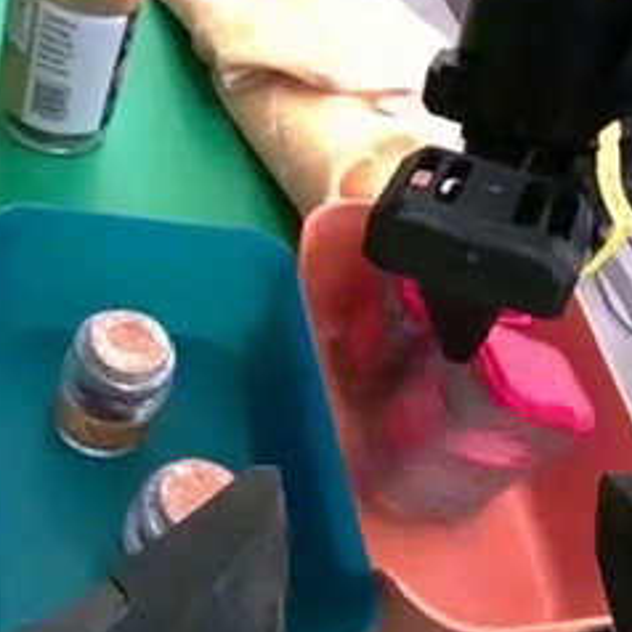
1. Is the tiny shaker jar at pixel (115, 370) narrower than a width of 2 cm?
no
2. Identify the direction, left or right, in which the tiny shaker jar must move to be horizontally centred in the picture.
right
